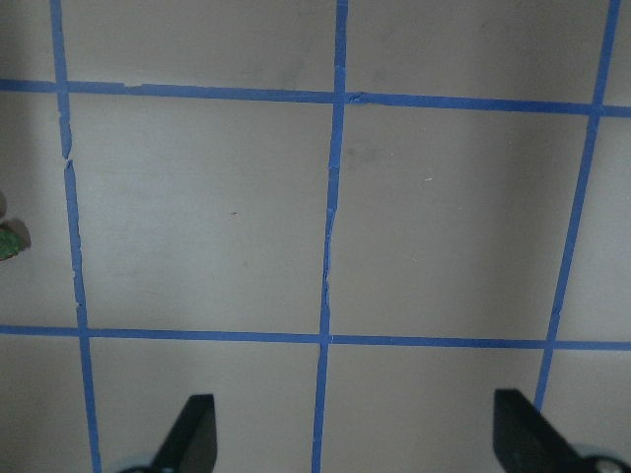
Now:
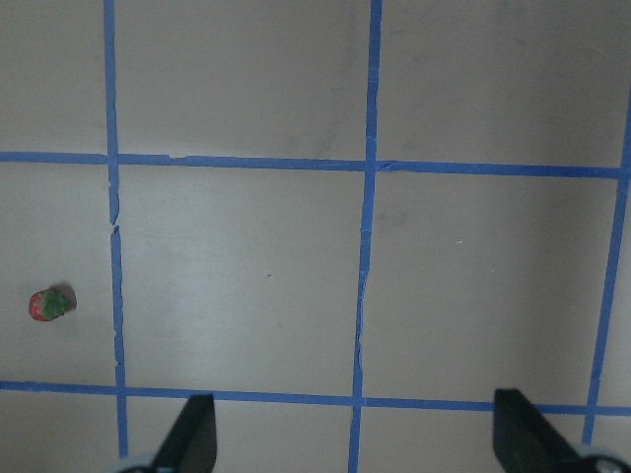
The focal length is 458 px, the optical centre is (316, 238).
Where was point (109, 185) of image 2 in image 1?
[60, 116]
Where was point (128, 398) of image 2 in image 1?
[91, 340]
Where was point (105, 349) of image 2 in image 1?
[64, 290]
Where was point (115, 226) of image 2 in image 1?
[68, 160]
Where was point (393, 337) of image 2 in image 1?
[361, 275]
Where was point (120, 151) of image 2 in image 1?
[70, 78]
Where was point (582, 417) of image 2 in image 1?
[541, 351]
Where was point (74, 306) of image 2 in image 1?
[28, 246]
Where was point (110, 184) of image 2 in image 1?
[61, 115]
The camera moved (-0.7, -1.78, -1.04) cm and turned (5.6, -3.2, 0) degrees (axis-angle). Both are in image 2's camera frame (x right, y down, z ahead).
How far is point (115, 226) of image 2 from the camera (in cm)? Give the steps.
Same point in image 1: (68, 160)
Lens distortion: small
With the camera's turn undone = (68, 160) rotated by (-5.6, 3.2, 0) degrees = (103, 207)
Shift in y = 207 − 226 = -19 px
Pixels from centre = 207 − 238 = -31 px
Depth = (focal length × move down − pixels from centre × move ahead) / shift = (458 × (-1.78) − (-31) × (-1.04)) / (-19) = (-815.24 − 32.24) / (-19) = -847.48 / (-19) = 44.6 cm
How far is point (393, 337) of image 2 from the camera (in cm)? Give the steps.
Same point in image 1: (361, 275)
Lens distortion: small
With the camera's turn undone = (361, 275) rotated by (-5.6, 3.2, 0) degrees = (388, 321)
Shift in y = 321 − 337 = -16 px
Pixels from centre = 321 − 238 = 83 px
Depth = (focal length × move down − pixels from centre × move ahead) / shift = (458 × (-1.78) − 83 × (-1.04)) / (-16) = (-815.24 − (-86.32)) / (-16) = -728.92 / (-16) = 45.6 cm
